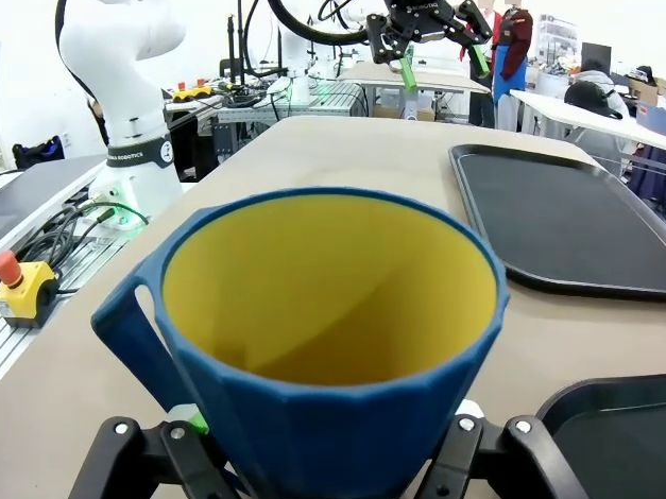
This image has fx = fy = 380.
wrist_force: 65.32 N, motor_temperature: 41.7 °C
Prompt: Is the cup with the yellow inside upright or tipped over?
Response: Upright

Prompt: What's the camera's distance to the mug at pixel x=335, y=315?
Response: 12.6 centimetres.

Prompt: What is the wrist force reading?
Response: The wrist force reading is 65.32 N.

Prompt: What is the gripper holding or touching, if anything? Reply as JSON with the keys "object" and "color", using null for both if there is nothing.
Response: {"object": "mug", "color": "blue outside, yellow inside"}

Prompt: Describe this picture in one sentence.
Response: A gripper holds a blue mug with a yellow interior over a beige table with black trays, with robot arms and other work tables in the background.

